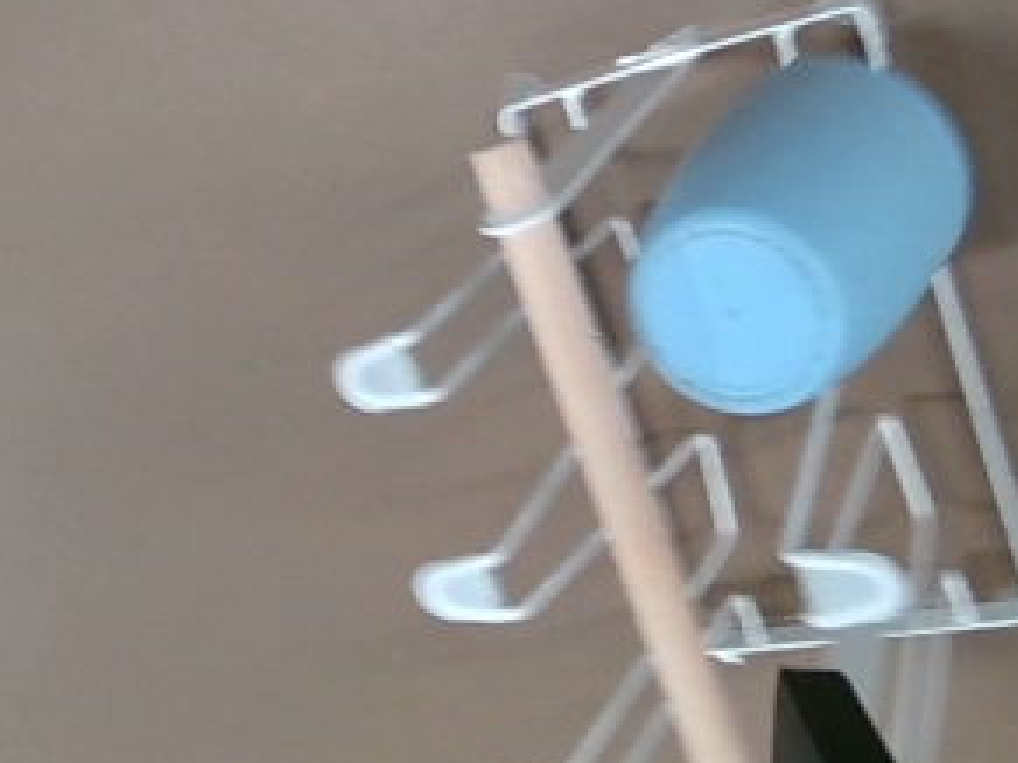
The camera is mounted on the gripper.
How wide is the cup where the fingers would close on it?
Approx. 67 millimeters
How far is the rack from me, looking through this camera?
Approx. 474 millimeters
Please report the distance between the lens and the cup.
Approx. 305 millimeters
